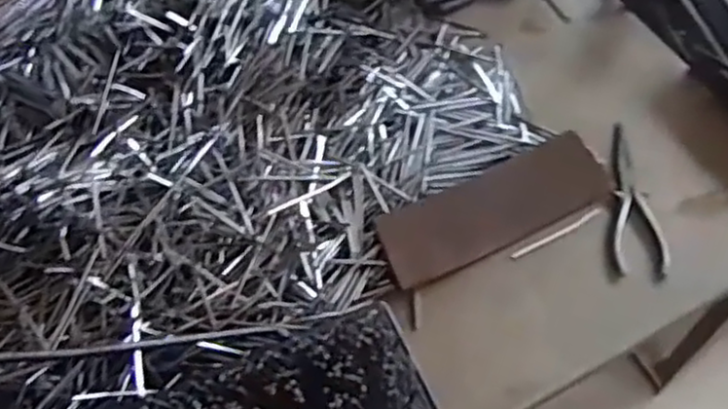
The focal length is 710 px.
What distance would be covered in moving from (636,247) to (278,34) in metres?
0.439

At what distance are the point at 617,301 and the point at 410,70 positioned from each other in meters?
0.347

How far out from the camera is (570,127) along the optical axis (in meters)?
0.790

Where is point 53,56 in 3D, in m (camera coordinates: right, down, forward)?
(-0.365, -0.173, 0.838)

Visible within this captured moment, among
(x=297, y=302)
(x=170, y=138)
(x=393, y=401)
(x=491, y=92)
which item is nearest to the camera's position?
(x=393, y=401)

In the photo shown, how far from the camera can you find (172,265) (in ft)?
2.162

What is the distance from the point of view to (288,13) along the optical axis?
807 mm

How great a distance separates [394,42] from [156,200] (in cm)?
34.3

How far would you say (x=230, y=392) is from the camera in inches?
21.32

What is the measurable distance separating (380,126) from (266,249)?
193 millimetres

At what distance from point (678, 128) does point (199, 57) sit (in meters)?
0.529

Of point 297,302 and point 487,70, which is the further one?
point 487,70

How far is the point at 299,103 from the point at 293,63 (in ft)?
0.156

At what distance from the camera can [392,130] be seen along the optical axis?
30.42 inches

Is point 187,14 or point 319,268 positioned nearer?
point 319,268

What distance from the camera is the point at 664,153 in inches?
30.14

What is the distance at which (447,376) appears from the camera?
2.154 feet

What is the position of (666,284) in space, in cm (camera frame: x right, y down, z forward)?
(29.0, 7.7, 68.4)

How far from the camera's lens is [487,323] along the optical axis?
68.5 centimetres

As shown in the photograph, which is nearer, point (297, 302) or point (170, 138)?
point (297, 302)

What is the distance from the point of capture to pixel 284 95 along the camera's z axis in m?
0.770

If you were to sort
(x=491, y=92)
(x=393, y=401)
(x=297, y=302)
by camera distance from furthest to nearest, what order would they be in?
(x=491, y=92), (x=297, y=302), (x=393, y=401)

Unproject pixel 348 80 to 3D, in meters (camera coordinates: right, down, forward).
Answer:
(-0.017, -0.139, 0.796)
